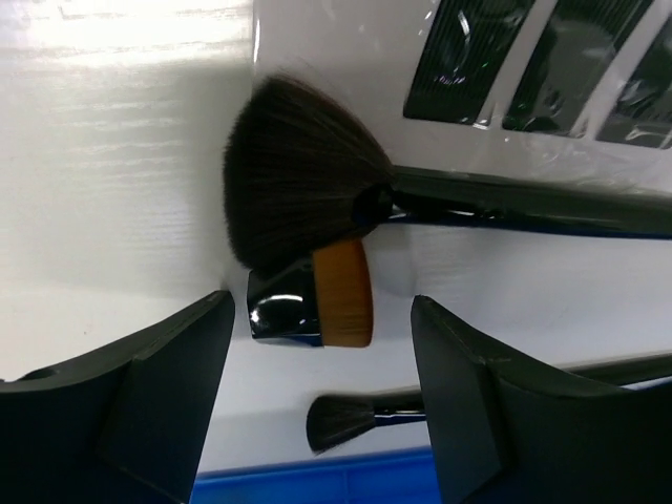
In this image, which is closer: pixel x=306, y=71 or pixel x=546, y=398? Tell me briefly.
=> The closer one is pixel x=546, y=398.
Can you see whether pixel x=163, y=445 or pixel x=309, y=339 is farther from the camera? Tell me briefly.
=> The more distant is pixel x=309, y=339.
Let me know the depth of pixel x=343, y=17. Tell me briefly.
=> I'd say 97 millimeters.
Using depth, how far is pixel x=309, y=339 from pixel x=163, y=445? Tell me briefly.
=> Roughly 52 millimeters in a straight line.
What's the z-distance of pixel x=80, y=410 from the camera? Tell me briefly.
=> Approximately 64 millimeters.
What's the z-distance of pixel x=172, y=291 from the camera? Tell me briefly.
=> Close to 146 millimeters.
